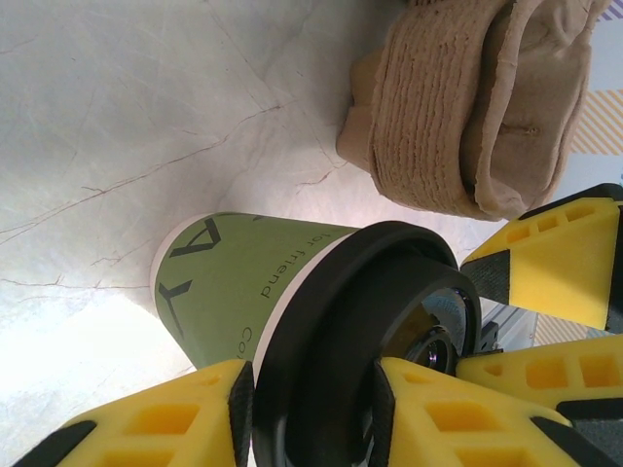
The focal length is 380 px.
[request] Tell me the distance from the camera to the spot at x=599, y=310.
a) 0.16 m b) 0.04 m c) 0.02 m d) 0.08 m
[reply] a)
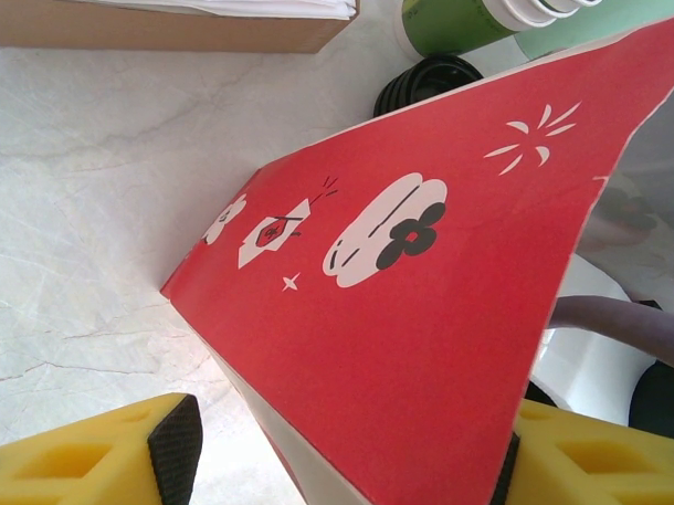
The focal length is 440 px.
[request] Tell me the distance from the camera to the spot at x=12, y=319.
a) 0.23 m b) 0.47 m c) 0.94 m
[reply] a)
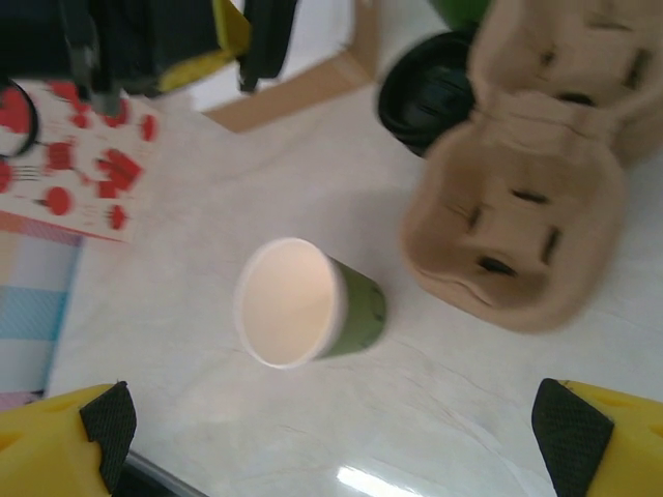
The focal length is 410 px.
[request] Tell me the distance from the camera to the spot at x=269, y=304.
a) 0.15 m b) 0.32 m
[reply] b)
